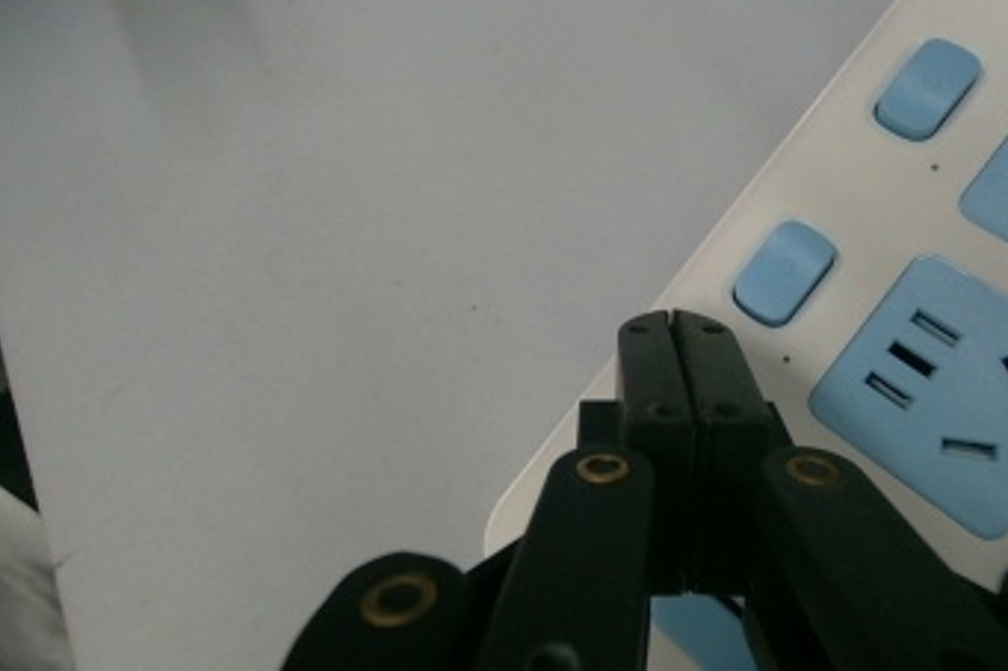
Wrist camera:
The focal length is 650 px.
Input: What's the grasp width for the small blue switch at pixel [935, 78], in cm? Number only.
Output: 1
